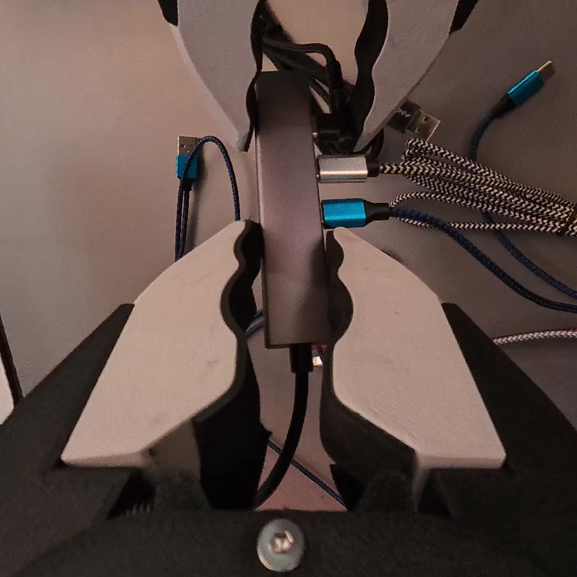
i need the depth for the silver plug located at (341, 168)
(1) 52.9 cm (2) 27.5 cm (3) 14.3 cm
(3) 14.3 cm
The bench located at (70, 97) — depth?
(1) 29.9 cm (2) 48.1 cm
(1) 29.9 cm
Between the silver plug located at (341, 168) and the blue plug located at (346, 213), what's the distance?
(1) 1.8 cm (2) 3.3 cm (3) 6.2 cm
(1) 1.8 cm
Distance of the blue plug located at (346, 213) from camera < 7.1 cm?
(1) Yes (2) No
(2) No
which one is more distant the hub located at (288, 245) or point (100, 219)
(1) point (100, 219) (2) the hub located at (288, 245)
(1) point (100, 219)
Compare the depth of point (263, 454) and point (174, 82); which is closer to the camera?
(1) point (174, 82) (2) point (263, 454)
(1) point (174, 82)
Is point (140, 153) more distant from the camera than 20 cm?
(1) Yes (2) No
(1) Yes
